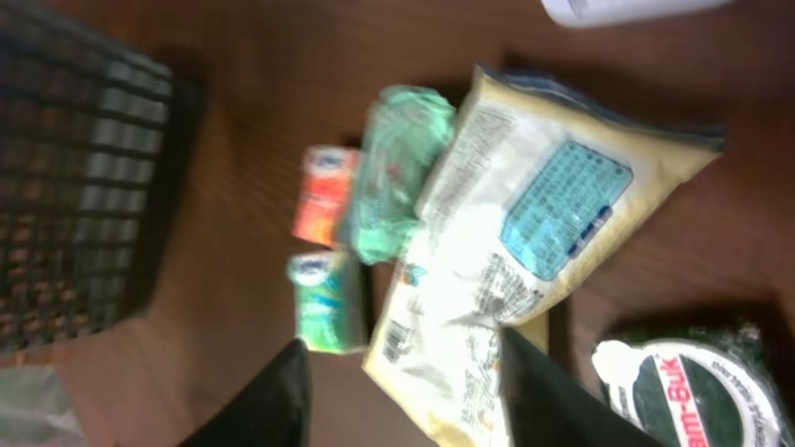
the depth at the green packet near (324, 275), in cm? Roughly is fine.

about 28 centimetres

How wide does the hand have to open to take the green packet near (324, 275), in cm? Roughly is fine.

about 5 centimetres

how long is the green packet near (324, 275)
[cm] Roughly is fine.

about 7 centimetres

